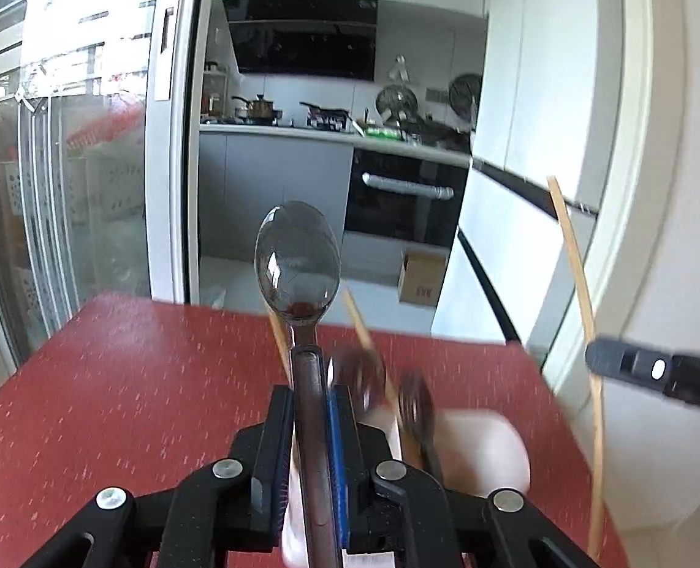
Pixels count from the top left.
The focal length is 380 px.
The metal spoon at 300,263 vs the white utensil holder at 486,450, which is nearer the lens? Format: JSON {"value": "metal spoon"}
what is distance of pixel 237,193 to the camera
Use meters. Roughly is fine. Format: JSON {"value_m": 1.95}
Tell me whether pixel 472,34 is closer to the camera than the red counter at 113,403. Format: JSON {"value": false}
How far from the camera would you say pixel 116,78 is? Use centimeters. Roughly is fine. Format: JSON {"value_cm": 45}
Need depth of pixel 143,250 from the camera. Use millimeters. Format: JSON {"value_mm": 641}
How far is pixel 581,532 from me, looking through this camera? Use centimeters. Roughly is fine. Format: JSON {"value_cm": 28}
